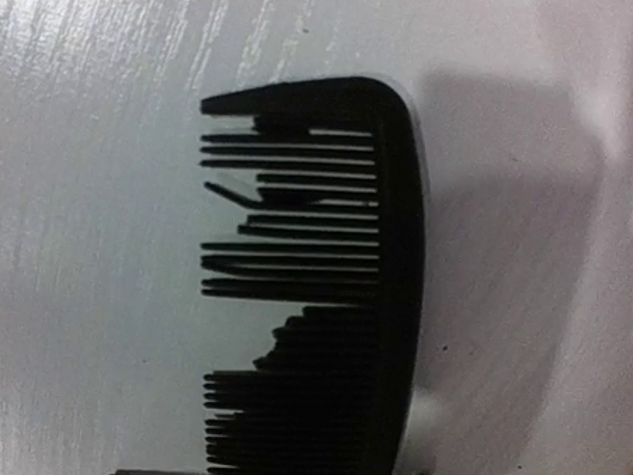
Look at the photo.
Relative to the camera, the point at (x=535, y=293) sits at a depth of 3.2 in.
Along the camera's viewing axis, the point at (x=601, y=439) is 3.8 in out.
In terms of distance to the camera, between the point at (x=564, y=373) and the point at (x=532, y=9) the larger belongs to the point at (x=564, y=373).
